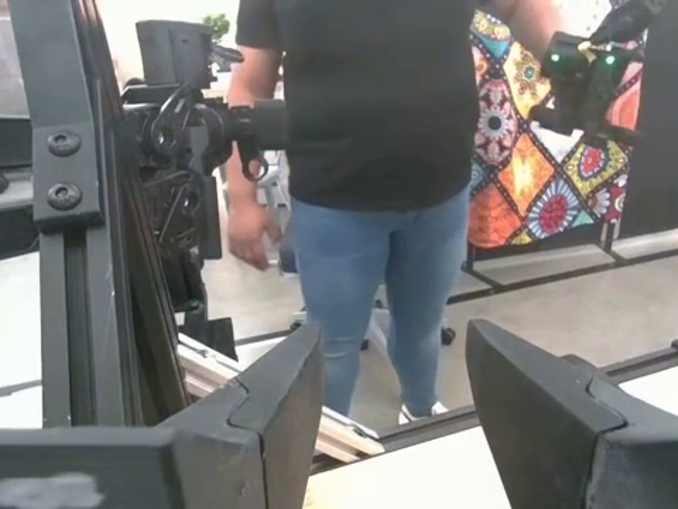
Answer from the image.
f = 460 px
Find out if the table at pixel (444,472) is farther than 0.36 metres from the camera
Nope.
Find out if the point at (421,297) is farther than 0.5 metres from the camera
Yep.
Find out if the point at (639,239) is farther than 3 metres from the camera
Nope.
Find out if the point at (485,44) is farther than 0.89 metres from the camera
Yep.
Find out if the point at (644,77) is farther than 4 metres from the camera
Nope.
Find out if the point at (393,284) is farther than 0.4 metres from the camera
Yep.
